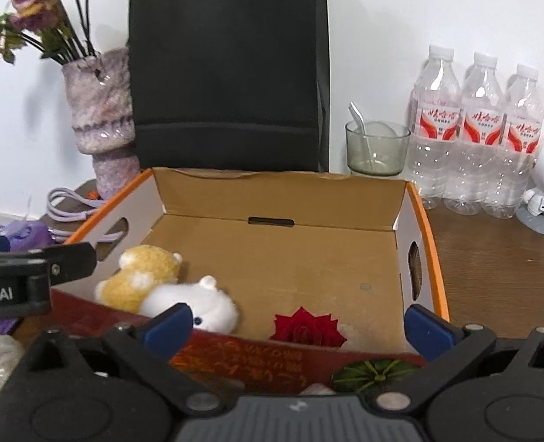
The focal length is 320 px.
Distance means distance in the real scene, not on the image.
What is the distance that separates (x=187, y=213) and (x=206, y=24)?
0.247 metres

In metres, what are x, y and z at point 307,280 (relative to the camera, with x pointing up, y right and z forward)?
(-0.060, 0.036, 0.322)

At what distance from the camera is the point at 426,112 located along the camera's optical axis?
0.350m

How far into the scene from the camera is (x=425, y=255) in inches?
9.59

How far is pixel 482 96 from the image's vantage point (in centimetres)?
32.4

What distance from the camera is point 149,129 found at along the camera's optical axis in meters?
0.402

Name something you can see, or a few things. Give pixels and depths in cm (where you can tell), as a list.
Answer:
- red rose [306, 328]: 25.0 cm
- glass cup [377, 149]
- box [429, 238]: 24.7 cm

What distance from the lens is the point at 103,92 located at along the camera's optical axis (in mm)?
390

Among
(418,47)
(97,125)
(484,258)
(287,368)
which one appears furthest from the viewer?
(97,125)

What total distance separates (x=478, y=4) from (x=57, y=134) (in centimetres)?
82.6

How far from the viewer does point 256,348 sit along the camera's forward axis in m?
0.184

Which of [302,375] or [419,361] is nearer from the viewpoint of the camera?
[419,361]

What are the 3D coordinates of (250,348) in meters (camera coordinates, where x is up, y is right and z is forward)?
(-0.076, -0.014, 0.185)

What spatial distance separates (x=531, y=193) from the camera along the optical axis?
367 mm

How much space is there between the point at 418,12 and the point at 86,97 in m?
0.468

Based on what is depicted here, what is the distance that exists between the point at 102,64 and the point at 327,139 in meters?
0.331

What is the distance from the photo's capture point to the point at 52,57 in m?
0.364

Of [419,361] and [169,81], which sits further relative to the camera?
[169,81]
